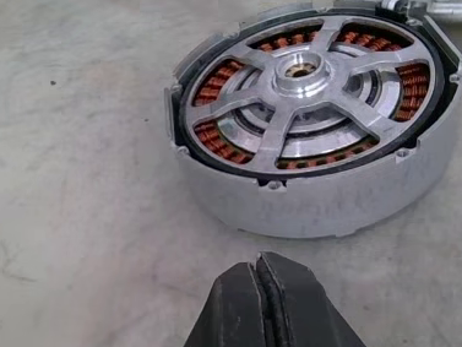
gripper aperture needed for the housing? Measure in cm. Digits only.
8.9
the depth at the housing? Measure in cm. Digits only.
13.5
